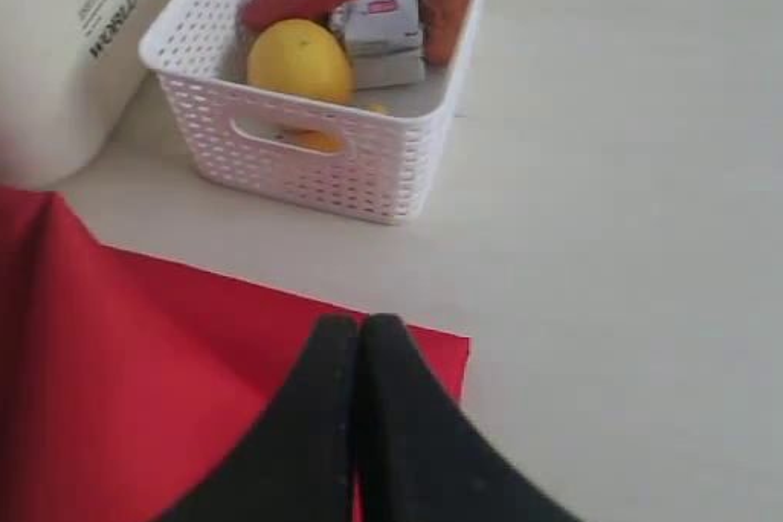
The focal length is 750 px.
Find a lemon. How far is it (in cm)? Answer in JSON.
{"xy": [298, 60], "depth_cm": 39.3}
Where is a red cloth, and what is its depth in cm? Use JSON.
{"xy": [63, 380], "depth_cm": 30.3}
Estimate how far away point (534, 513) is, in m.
0.067
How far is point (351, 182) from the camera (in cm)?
36.8
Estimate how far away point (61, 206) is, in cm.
35.1
